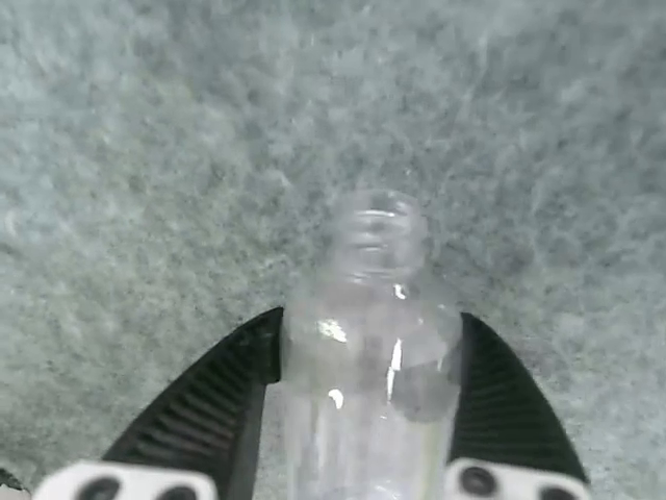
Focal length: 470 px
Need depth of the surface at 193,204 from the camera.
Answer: Its depth is about 0.123 m.
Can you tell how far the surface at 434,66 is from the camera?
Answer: It's roughly 0.105 m from the lens.
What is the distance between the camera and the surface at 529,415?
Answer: Looks like 0.093 m.
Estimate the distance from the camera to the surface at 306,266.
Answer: It's about 0.126 m away.
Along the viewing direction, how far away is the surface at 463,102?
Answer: That's 0.108 m.
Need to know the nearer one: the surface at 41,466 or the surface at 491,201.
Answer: The closer one is the surface at 491,201.
